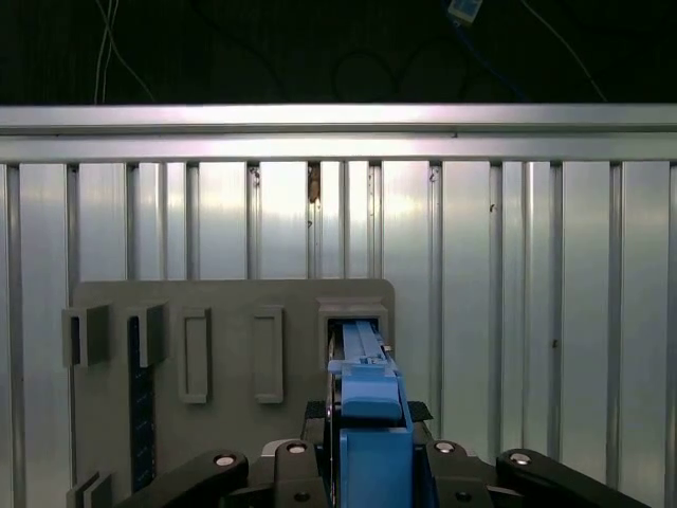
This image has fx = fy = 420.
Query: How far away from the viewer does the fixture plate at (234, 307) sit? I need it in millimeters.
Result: approximately 267 mm
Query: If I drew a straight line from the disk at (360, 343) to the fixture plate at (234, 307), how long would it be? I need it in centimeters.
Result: approximately 10.8 cm
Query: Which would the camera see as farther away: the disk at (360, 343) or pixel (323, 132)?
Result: pixel (323, 132)
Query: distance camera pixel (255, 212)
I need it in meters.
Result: approximately 0.280 m
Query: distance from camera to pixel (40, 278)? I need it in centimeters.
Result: approximately 27.7 cm
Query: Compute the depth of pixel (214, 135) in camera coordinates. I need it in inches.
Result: approximately 10.9 in
